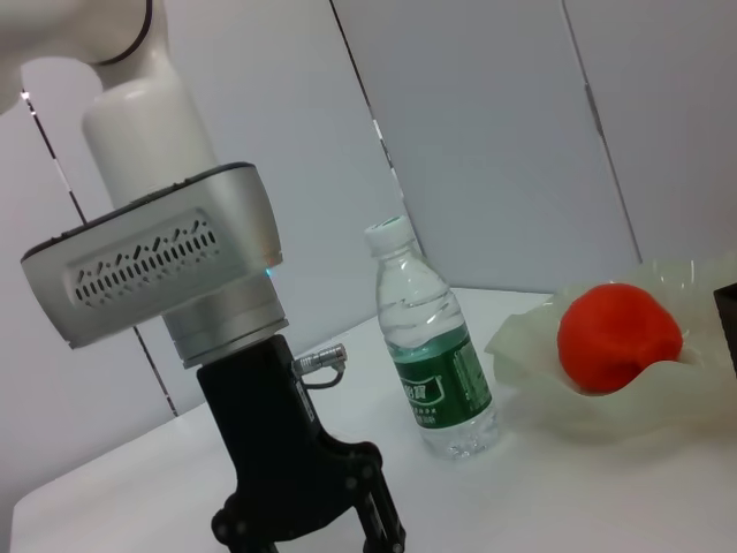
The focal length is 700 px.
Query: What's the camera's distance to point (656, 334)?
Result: 49.2 centimetres
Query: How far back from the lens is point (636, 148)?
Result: 60.6 centimetres
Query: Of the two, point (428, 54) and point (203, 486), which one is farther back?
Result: Point (428, 54)
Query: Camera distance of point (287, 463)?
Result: 33.5 centimetres
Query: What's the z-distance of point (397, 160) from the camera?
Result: 97.4 centimetres
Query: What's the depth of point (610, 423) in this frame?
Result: 45.0 centimetres
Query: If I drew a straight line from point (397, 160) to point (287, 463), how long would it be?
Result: 69.1 centimetres
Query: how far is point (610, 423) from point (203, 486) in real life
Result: 36.7 centimetres
